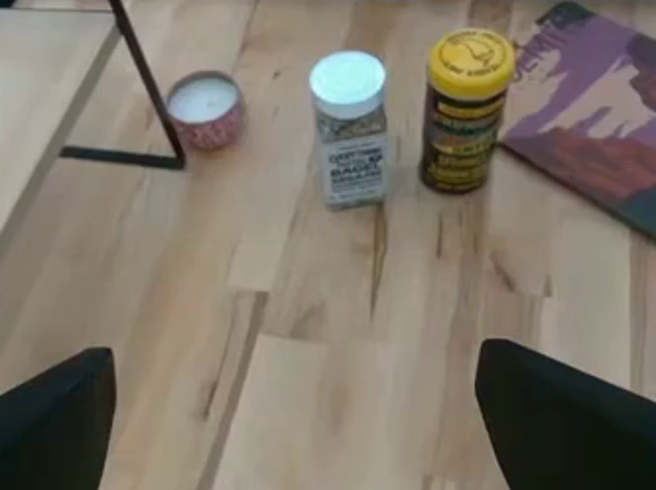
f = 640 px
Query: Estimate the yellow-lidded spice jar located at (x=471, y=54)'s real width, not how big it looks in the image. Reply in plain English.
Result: 1.7 inches or so.
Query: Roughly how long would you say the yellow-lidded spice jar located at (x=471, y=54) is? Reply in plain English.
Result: I'd guess 4.3 inches.
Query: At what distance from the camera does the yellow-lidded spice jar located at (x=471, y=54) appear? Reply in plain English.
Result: Around 14.6 inches.
